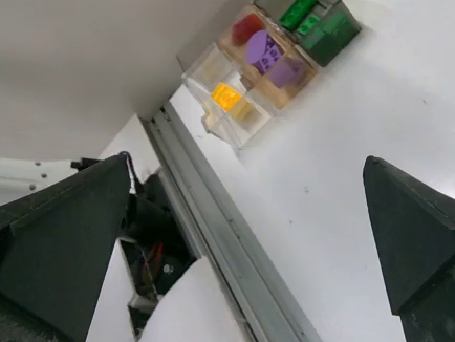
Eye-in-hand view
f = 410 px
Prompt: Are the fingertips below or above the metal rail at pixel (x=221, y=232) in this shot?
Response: Above.

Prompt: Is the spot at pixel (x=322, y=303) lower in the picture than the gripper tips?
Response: Yes.

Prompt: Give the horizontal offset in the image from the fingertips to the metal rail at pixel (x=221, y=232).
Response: 45 mm to the left.

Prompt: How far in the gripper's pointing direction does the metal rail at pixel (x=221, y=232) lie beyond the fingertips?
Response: Approx. 143 mm.

